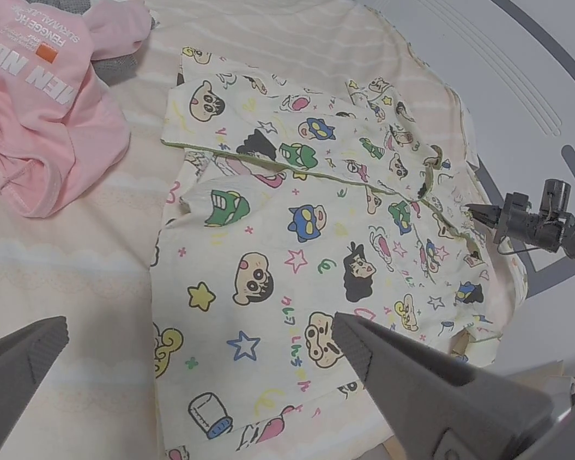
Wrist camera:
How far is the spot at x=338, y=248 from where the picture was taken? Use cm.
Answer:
31.0
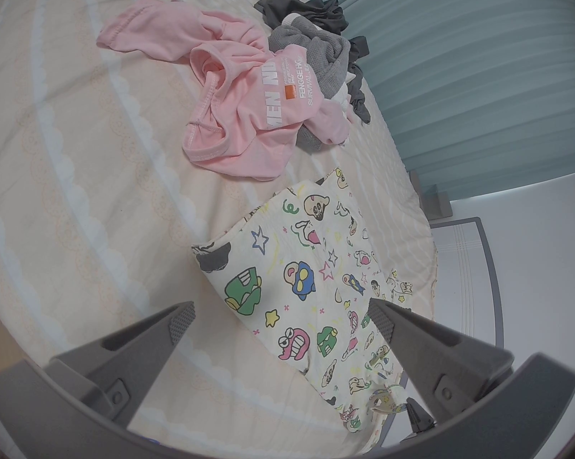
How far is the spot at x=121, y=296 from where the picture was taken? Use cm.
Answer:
10.7
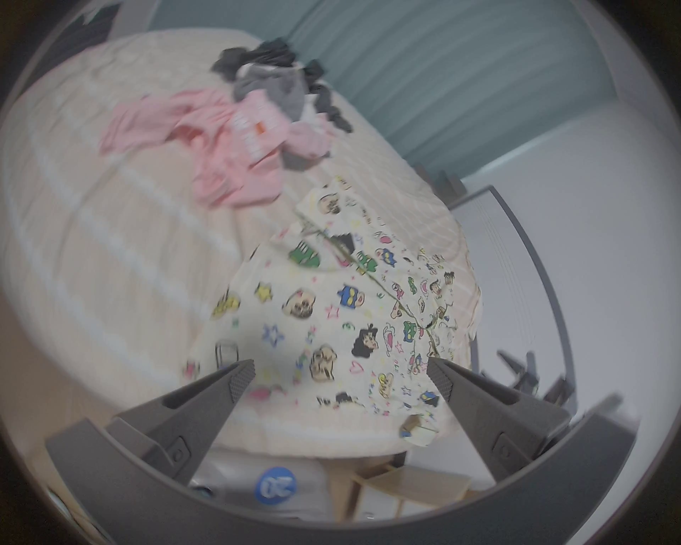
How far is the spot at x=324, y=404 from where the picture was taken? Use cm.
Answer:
20.1
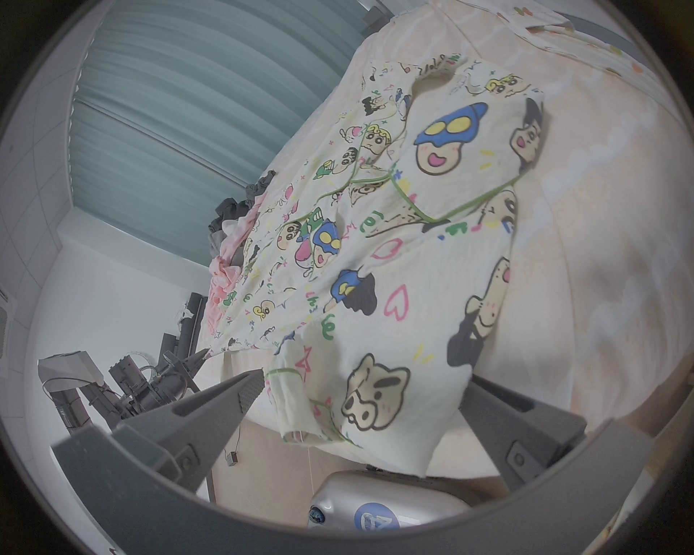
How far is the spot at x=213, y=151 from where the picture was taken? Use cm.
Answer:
119.3
